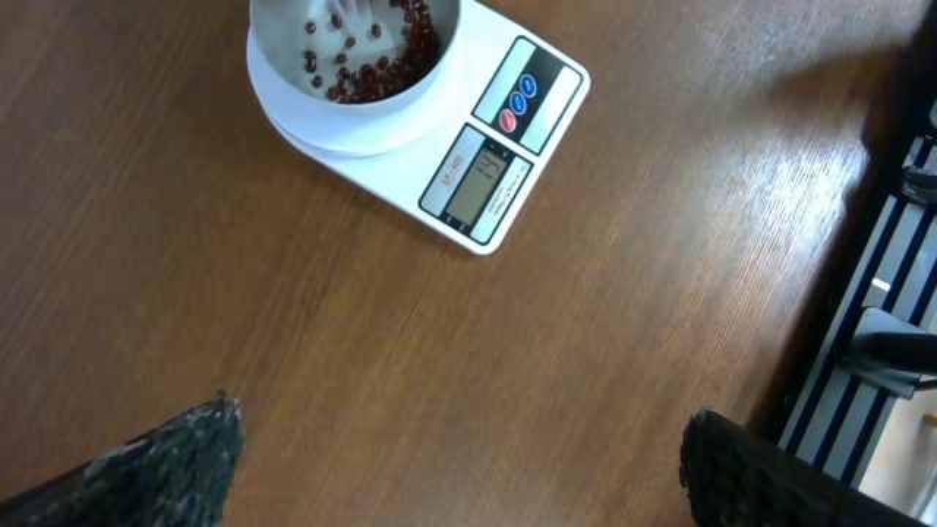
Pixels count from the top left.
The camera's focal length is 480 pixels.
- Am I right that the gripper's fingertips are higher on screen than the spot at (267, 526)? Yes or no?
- Yes
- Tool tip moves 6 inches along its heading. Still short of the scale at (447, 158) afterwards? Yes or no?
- Yes
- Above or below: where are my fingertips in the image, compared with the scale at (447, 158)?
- Below
